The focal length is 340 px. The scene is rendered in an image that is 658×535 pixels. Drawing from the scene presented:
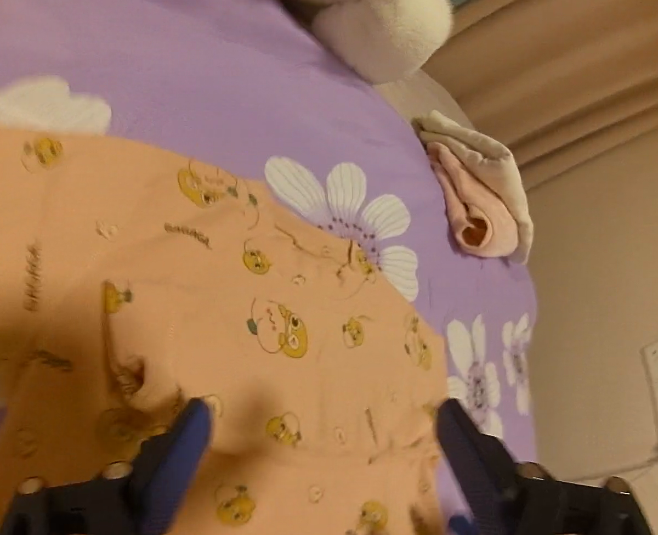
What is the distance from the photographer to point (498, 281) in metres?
0.606

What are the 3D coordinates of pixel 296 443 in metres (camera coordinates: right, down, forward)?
(-0.020, 0.109, 0.190)

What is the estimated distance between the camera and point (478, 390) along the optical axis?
0.440m

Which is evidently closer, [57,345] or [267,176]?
[57,345]

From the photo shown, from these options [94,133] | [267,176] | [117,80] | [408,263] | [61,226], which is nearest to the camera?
[61,226]

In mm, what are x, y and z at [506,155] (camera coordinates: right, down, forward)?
(269, -179, 449)

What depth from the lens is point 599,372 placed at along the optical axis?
0.852 metres

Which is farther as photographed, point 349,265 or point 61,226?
point 349,265

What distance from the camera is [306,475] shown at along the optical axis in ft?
0.607

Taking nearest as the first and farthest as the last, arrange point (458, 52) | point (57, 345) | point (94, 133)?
point (57, 345), point (94, 133), point (458, 52)

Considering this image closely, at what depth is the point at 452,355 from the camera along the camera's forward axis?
16.17 inches

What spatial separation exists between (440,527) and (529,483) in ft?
0.892

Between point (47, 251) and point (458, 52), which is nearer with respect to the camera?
point (47, 251)

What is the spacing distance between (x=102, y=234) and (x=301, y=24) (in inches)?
13.57

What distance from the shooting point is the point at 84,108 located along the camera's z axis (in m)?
0.176

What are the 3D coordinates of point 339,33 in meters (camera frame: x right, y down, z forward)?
(0.013, -0.276, 0.328)

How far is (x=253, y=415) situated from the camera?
175mm

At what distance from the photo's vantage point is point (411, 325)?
0.351 m

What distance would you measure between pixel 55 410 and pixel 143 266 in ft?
0.287

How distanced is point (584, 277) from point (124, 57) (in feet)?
4.743

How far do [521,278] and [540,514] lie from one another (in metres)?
0.783

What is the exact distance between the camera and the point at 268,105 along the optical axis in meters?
0.321

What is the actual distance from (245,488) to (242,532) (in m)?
0.026
